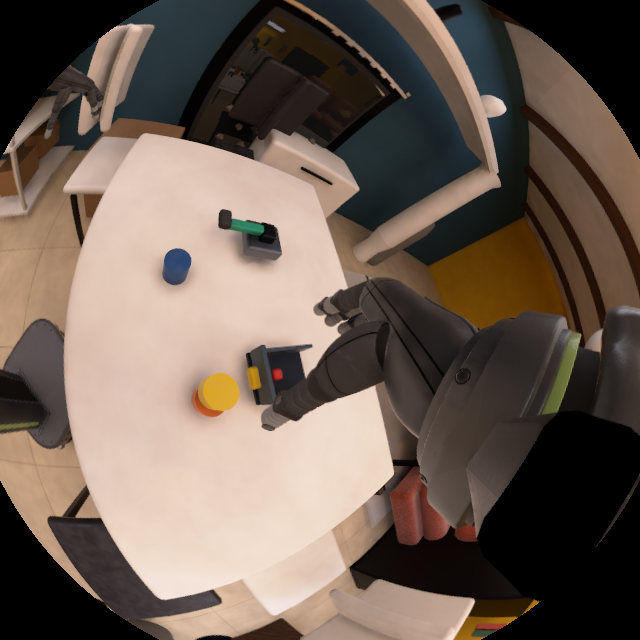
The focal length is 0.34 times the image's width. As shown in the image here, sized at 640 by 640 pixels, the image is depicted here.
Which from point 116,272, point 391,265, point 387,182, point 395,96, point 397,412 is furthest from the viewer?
point 391,265

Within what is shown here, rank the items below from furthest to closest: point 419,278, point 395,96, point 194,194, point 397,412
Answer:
1. point 419,278
2. point 395,96
3. point 194,194
4. point 397,412

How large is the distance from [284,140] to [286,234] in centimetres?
87.8

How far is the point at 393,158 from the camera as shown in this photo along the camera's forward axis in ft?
6.17

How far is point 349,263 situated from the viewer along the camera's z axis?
2435mm

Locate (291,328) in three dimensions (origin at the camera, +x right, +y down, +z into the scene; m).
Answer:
(-0.085, 0.025, 0.640)

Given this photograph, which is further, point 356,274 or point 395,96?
point 356,274

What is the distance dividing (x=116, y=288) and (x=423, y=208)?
241.6 cm

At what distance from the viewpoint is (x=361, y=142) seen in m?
1.64

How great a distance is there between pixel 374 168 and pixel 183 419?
2733 millimetres

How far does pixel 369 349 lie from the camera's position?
0.248 ft

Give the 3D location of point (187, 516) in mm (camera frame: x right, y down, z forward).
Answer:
(-283, 420, 259)

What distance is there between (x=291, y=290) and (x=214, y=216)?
1.171 feet

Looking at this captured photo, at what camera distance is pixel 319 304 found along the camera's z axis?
6.81 inches

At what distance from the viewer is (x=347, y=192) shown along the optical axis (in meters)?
1.54

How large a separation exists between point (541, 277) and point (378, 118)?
504.6 cm

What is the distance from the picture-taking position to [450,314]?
0.07 metres

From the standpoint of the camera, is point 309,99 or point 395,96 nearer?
point 309,99

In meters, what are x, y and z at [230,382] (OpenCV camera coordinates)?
(-0.160, 0.112, 0.352)

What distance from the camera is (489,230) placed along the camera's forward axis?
12.392 ft

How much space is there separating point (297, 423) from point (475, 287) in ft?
18.61

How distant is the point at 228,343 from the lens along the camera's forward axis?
493mm
